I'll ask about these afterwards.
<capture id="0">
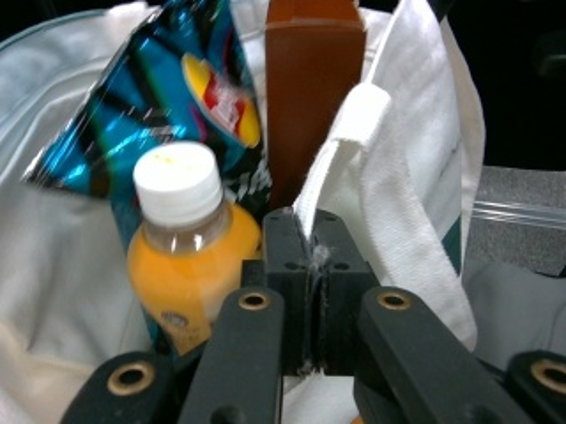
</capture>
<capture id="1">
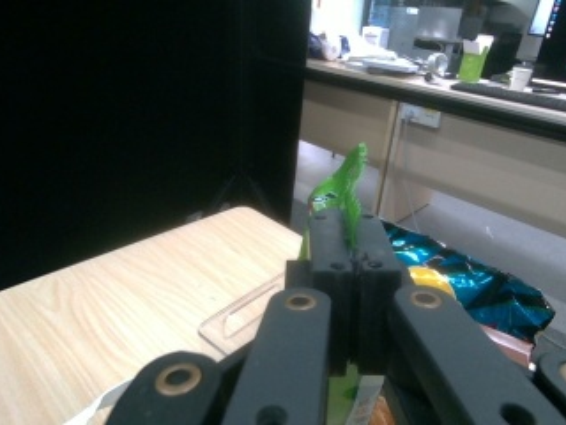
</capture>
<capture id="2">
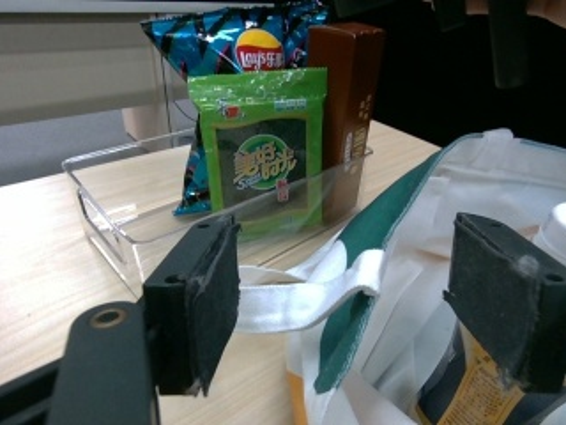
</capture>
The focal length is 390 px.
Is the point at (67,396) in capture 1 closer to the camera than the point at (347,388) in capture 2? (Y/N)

N

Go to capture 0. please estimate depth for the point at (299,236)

approximately 9.6 centimetres

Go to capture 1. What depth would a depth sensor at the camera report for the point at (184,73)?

approximately 135.8 centimetres

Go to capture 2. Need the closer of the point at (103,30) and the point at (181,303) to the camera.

the point at (181,303)

